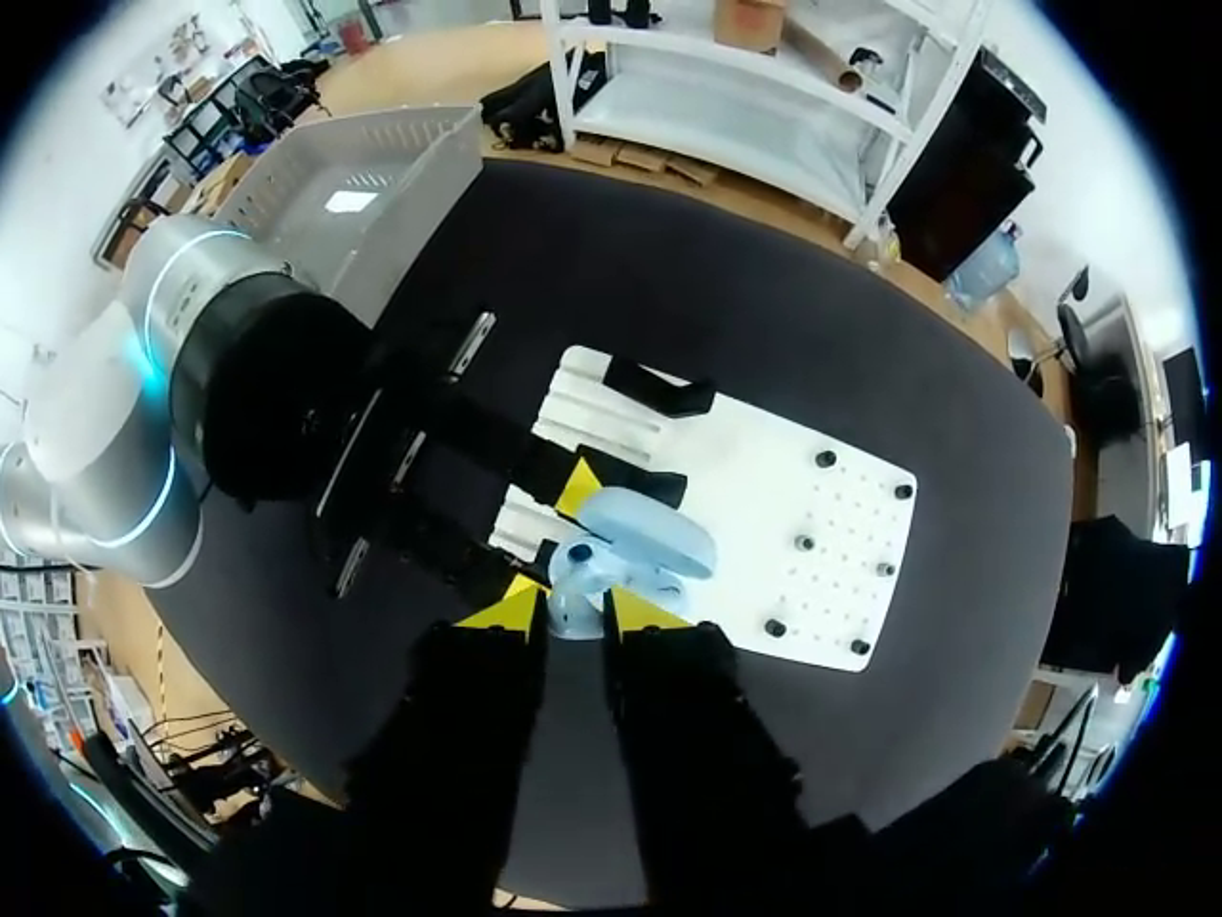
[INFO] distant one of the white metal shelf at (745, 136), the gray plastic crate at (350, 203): The white metal shelf
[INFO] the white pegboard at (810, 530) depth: 0.244 metres
